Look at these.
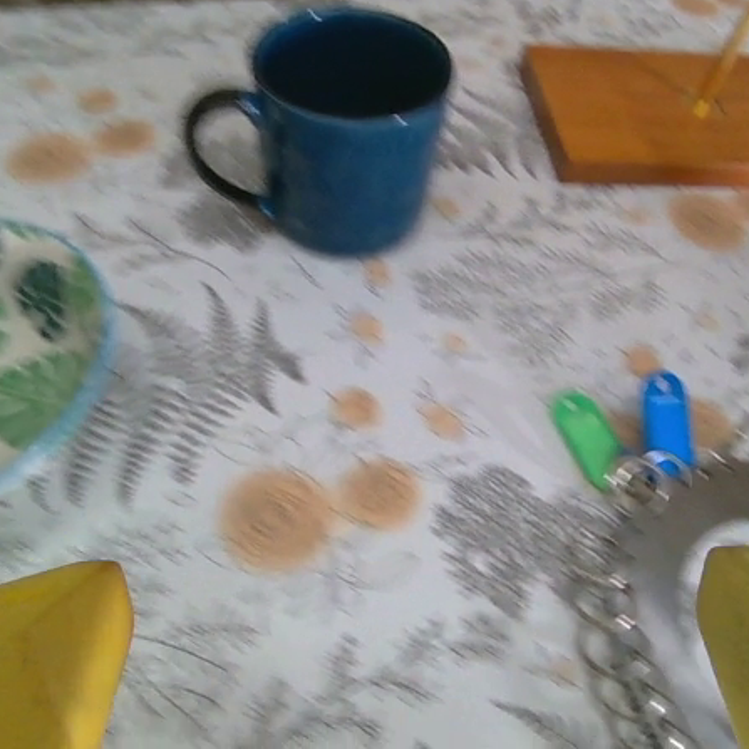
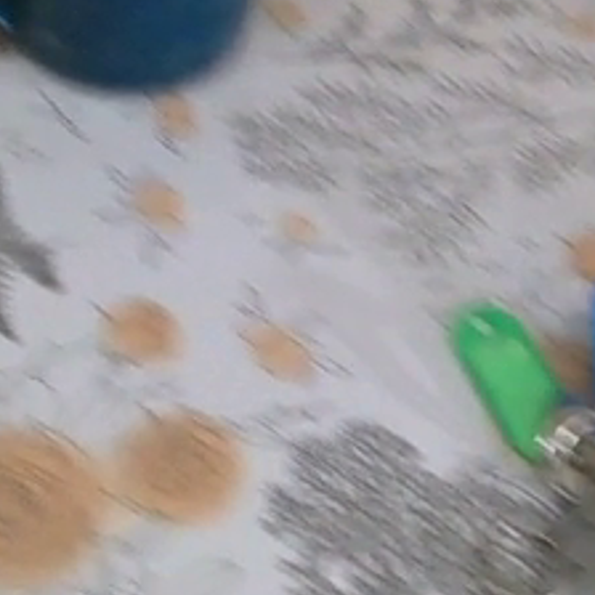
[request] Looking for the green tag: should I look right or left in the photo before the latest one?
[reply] right
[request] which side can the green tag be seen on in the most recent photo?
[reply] right
